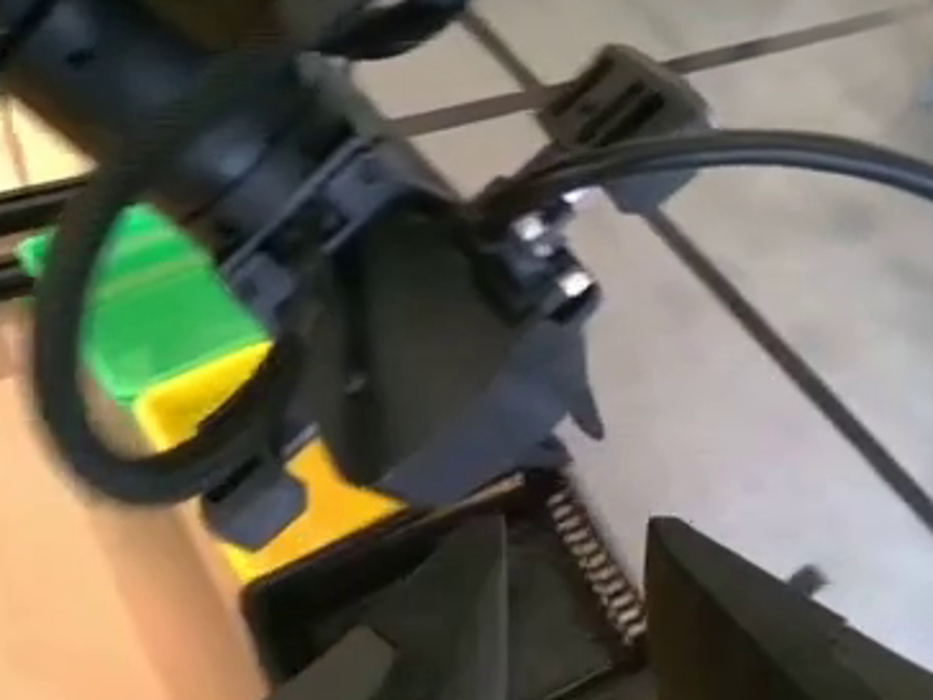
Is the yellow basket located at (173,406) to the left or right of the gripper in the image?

Left

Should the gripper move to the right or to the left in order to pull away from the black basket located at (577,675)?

Left

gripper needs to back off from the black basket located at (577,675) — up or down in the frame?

Up

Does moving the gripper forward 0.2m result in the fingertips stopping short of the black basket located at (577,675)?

Yes

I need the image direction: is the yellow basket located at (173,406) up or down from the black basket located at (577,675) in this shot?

Up

